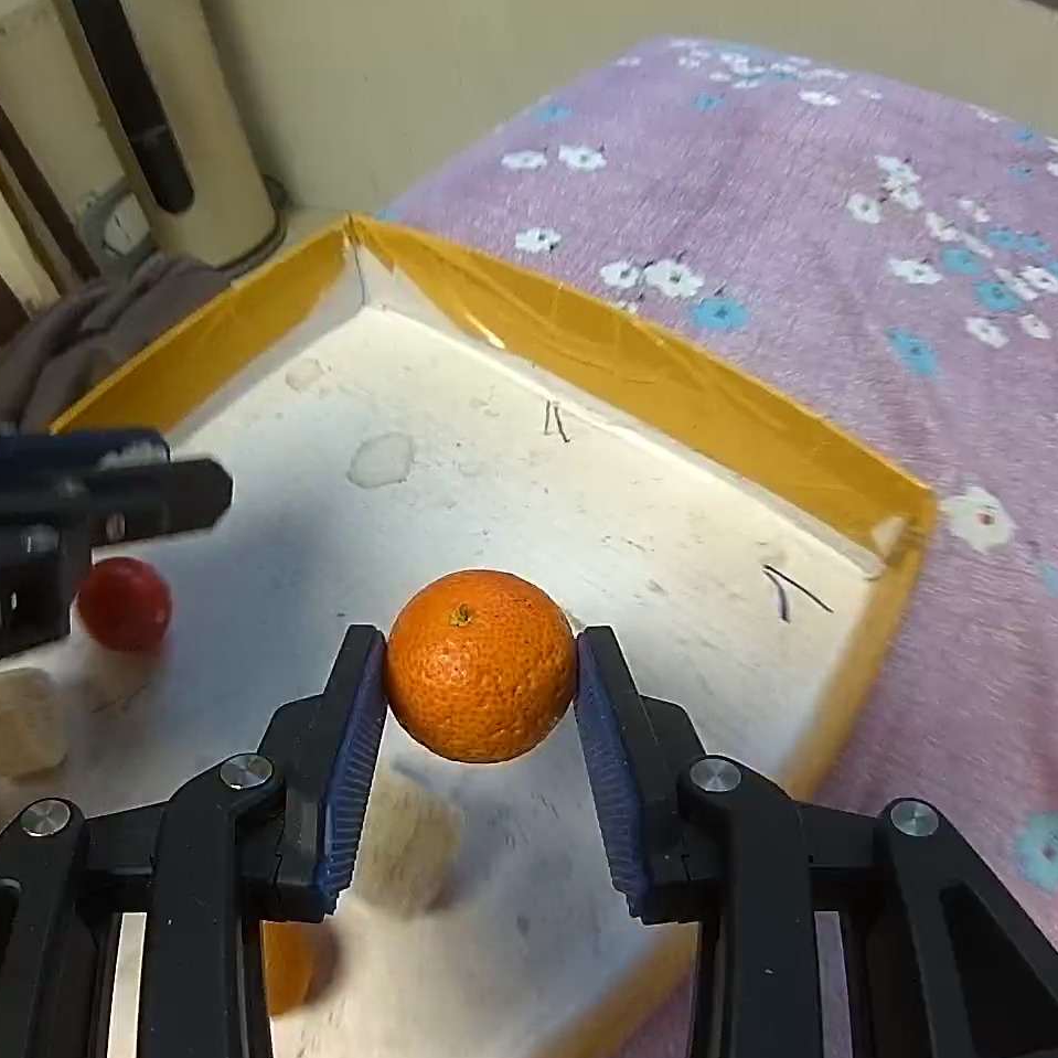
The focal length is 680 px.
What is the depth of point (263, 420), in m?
0.243
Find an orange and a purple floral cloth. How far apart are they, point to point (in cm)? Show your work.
Orange: pixel (480, 656), depth: about 10.6 cm
Purple floral cloth: pixel (947, 278), depth: about 25.2 cm
Gap across the image: about 25.1 cm
Depth gap = 25.2 - 10.6 = 14.6 cm
Distance = sqrt(gap across the image^2 + depth gap^2) = sqrt(25.1^2 + 14.6^2) = 29.0 cm
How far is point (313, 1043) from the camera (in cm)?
11.6
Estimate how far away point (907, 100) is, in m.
0.371
